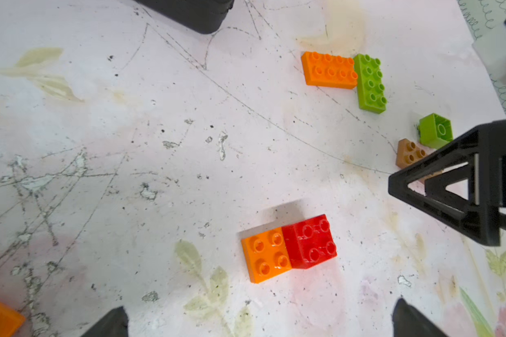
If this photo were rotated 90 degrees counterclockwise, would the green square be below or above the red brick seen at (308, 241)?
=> Above
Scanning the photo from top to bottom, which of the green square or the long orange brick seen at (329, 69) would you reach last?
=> The green square
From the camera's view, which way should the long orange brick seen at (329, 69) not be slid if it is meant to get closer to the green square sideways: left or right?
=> Left
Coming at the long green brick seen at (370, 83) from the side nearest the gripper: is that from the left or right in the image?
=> Left
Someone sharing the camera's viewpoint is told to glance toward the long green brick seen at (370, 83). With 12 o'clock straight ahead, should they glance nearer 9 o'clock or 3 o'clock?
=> 3 o'clock
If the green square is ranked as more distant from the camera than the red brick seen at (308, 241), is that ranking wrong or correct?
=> Correct
